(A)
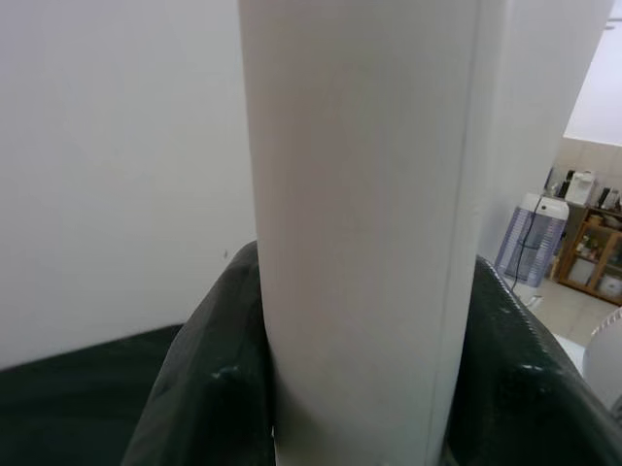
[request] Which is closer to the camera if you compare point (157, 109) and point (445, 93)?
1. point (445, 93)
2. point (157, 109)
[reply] 1
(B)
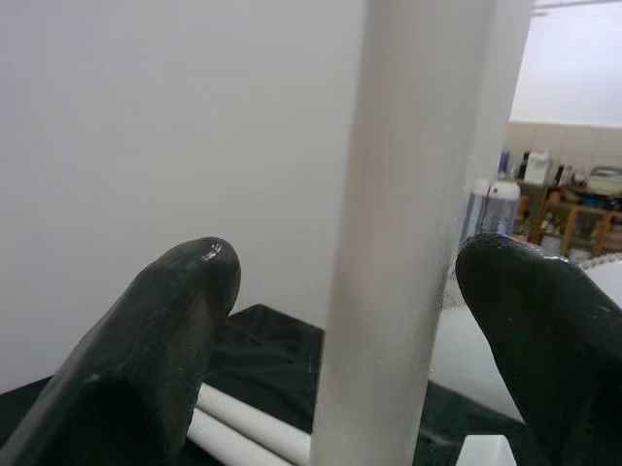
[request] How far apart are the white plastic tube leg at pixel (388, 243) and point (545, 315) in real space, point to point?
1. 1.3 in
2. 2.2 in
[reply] 1
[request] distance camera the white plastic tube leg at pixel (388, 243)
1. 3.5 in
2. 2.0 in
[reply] 1
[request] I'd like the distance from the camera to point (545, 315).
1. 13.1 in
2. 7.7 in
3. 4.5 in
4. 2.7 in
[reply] 4
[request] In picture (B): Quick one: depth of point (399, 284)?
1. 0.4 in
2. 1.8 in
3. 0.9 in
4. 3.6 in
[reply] 4
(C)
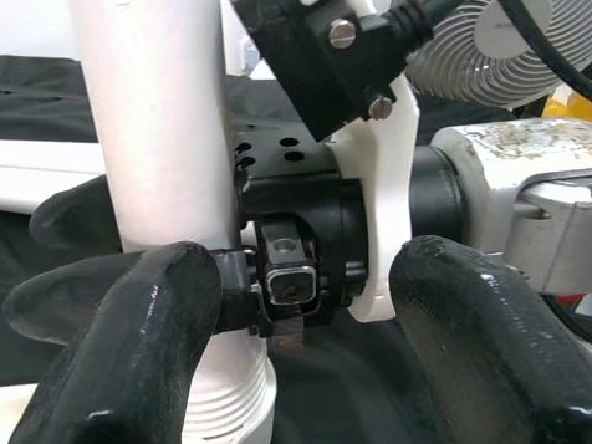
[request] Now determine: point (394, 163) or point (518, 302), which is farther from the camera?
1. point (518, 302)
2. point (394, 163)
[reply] 2
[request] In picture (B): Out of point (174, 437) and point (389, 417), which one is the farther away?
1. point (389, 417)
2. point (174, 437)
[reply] 1
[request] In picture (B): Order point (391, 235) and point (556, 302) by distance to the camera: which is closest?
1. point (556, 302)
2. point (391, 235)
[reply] 1
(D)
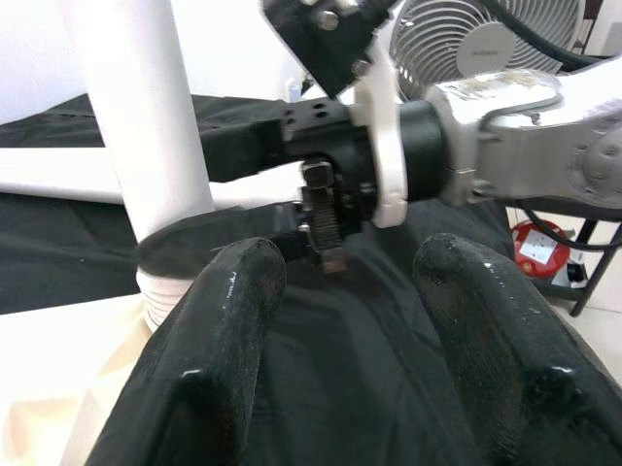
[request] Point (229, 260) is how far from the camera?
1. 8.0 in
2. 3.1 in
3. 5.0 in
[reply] 2
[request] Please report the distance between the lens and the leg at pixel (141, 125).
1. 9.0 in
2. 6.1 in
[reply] 2
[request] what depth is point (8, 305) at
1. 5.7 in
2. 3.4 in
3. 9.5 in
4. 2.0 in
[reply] 3
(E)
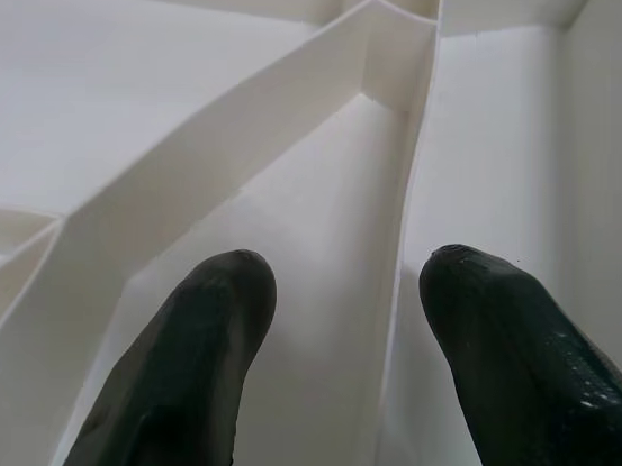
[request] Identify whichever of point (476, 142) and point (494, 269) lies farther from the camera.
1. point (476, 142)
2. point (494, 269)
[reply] 1
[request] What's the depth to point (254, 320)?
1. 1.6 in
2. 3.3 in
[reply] 2
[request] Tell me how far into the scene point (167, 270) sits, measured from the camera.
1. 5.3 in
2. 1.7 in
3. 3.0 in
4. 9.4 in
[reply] 1
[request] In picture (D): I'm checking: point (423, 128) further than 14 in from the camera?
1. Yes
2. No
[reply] 2
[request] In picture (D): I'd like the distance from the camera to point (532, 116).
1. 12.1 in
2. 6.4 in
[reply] 2
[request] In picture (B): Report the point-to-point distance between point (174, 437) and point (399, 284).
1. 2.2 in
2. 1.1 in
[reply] 1
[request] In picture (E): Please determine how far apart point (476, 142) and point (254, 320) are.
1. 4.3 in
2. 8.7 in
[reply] 1
